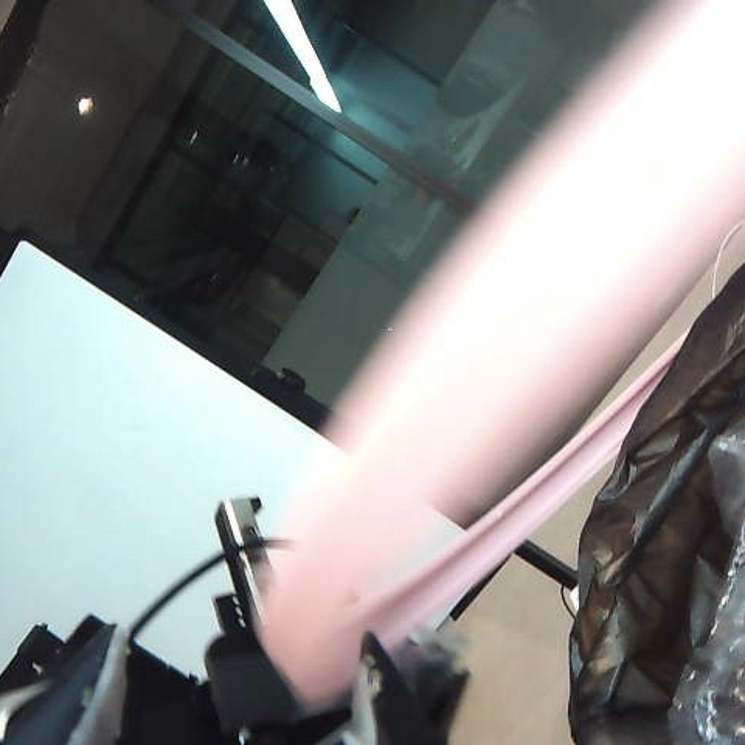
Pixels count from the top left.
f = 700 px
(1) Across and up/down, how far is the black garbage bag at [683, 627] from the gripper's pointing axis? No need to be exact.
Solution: You'd move 11 cm right and 8 cm down.
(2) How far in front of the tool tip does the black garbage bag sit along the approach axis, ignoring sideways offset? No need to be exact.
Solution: About 7 cm, forward only.
